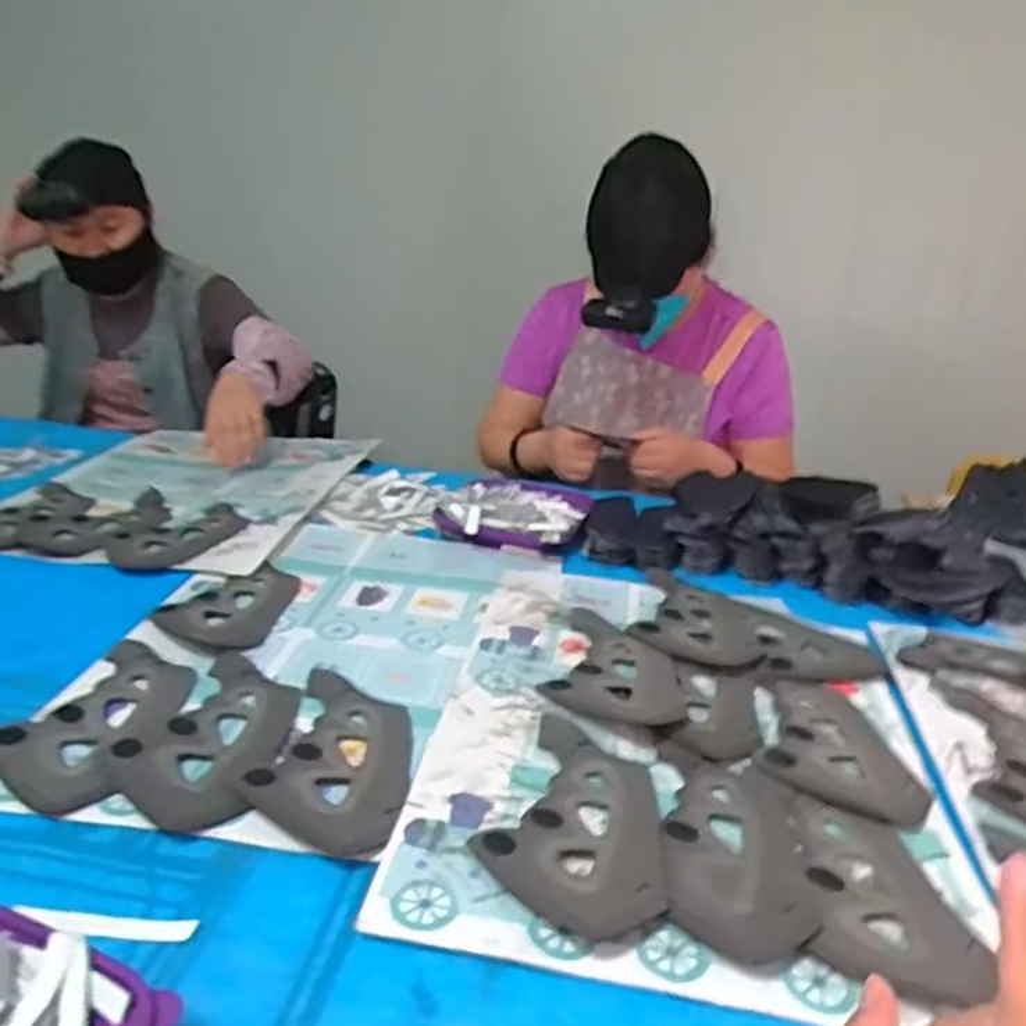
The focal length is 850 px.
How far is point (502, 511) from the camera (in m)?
1.042
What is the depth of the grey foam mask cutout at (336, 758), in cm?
63.9
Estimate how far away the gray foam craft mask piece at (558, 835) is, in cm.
58.9
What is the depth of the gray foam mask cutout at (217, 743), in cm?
65.1
